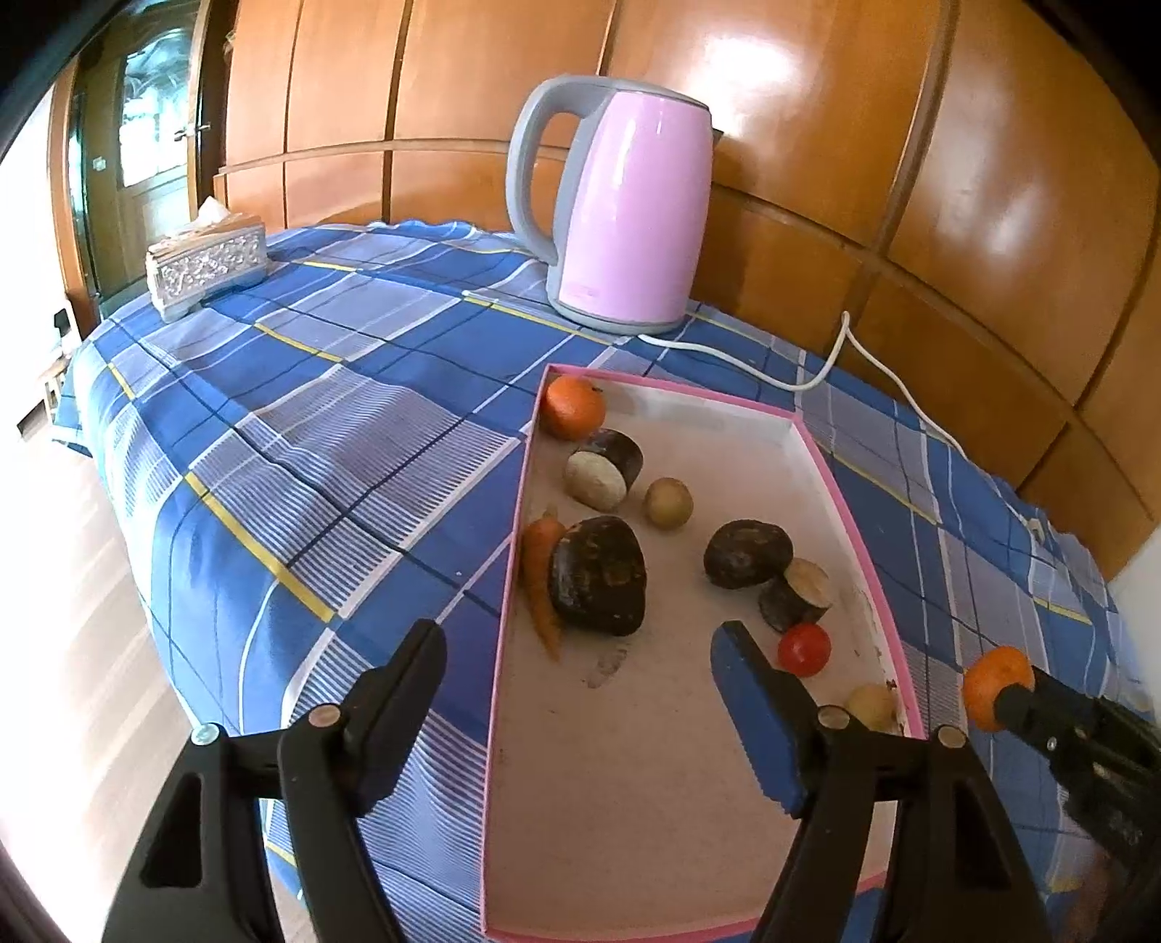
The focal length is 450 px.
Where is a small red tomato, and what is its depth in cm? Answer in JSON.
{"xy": [804, 650], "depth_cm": 17.7}
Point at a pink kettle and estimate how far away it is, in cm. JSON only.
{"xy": [632, 211], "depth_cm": 32.2}
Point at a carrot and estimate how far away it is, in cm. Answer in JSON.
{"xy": [541, 581], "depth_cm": 18.9}
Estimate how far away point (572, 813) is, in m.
0.137
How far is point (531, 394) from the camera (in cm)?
31.2
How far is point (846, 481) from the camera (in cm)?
31.7
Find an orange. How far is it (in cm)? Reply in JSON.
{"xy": [574, 407], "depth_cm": 25.6}
